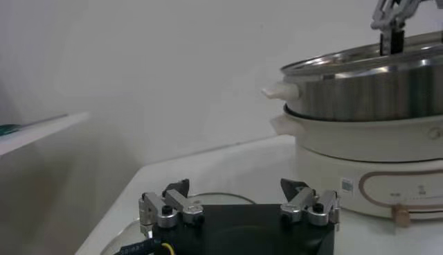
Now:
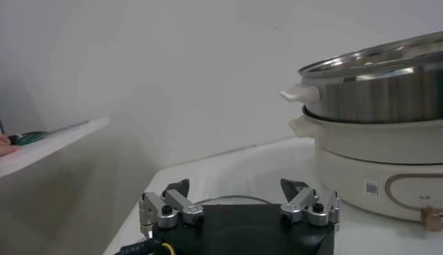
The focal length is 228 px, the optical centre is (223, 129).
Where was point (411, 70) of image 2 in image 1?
[386, 69]
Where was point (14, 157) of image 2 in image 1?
out of view
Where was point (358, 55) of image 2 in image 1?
[339, 56]
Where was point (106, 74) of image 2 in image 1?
[87, 66]
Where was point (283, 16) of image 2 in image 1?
[269, 15]
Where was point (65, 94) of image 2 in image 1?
[43, 85]
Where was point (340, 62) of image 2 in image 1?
[322, 61]
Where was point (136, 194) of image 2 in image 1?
[116, 190]
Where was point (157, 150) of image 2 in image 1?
[139, 145]
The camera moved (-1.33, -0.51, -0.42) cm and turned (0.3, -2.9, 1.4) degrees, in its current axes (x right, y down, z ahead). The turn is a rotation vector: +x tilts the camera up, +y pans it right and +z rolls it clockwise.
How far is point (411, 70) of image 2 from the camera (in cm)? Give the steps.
In image 1: (386, 69)
Lens distortion: small
Corrected for the turn = (386, 69) rotated by (-0.3, 2.9, -1.4) degrees = (402, 64)
Shift in x = 402 − 411 = -9 px, too small to triangulate
Depth by eye ≈ 23.9 cm
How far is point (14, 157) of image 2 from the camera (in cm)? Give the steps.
In image 1: out of view, so can't triangulate
Depth by eye ≈ 37.8 cm
